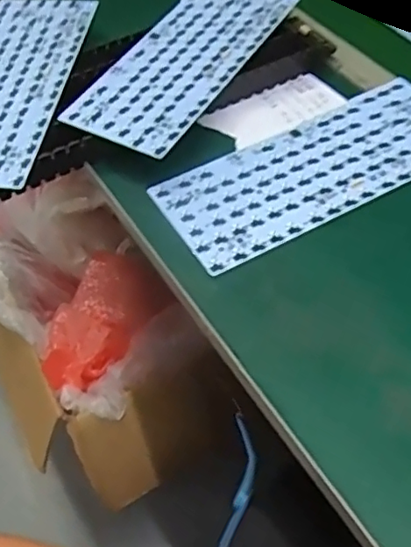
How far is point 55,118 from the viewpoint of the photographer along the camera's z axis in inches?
23.34

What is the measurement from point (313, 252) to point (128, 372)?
41.5 cm

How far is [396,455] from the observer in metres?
0.428

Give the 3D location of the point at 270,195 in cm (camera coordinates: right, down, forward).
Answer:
(6.0, -7.2, 56.1)

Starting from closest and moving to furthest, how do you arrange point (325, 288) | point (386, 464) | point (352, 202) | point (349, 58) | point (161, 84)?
point (386, 464), point (325, 288), point (352, 202), point (161, 84), point (349, 58)

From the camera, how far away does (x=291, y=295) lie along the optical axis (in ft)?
1.635

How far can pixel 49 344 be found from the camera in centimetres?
88.6

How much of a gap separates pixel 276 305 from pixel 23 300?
0.615 metres

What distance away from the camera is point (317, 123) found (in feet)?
2.041

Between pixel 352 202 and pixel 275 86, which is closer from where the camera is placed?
pixel 352 202

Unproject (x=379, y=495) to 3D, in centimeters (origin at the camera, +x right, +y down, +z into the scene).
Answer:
(11.8, 15.1, 41.0)

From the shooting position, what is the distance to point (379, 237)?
0.535 m

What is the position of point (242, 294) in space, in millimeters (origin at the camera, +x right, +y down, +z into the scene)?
(30, 17, 497)

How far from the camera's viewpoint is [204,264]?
0.509m

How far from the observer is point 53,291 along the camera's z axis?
102.4cm

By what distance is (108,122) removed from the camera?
0.575 m

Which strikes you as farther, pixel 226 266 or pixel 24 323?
pixel 24 323

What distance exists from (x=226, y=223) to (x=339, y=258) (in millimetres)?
103

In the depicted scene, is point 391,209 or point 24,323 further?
point 24,323

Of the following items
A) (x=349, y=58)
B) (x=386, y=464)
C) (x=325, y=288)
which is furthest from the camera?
(x=349, y=58)

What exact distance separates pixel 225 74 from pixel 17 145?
0.225 m

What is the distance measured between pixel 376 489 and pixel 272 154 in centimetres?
32.4

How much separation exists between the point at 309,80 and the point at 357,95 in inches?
2.26
